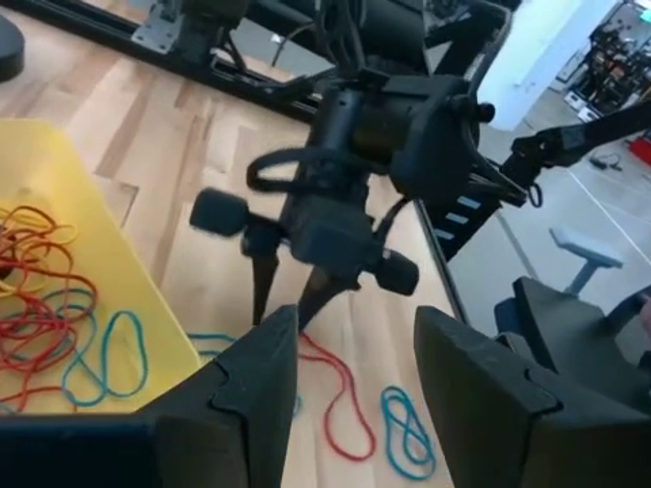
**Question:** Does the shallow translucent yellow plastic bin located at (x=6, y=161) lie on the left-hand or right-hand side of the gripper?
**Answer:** Left.

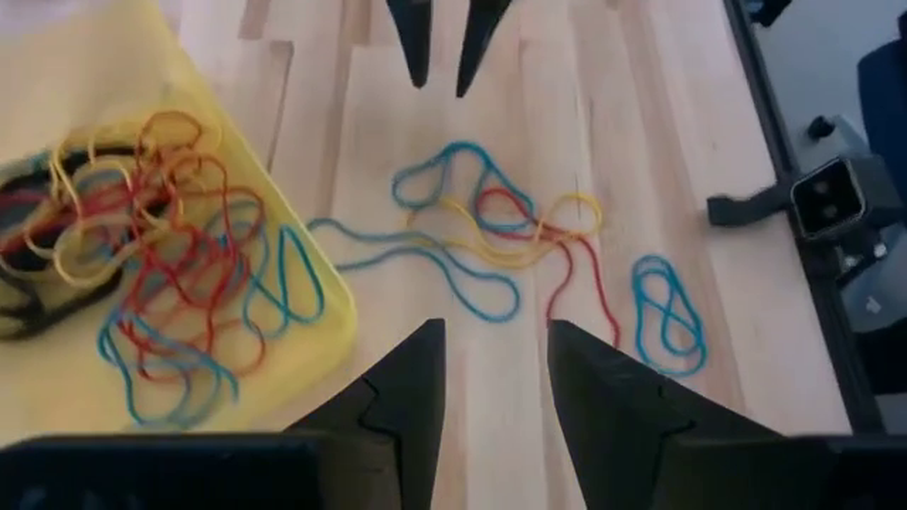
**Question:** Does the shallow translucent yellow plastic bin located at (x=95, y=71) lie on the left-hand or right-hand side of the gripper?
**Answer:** Left.

